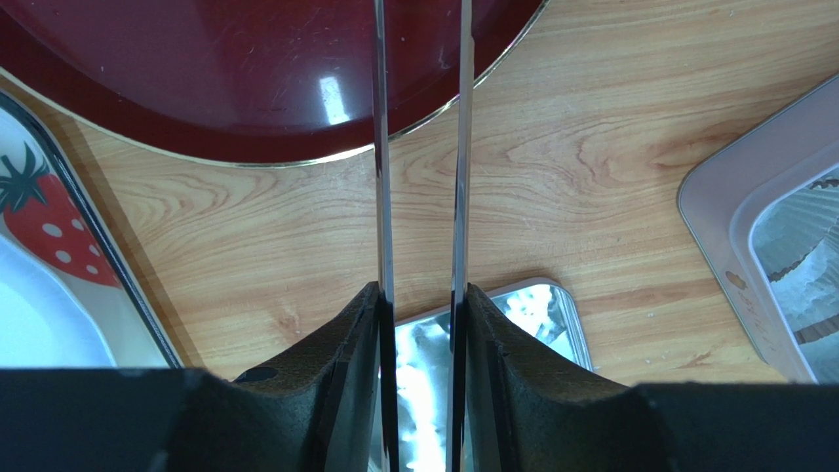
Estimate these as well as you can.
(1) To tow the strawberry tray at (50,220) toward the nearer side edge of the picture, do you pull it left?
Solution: yes
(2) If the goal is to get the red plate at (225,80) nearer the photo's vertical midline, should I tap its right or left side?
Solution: left
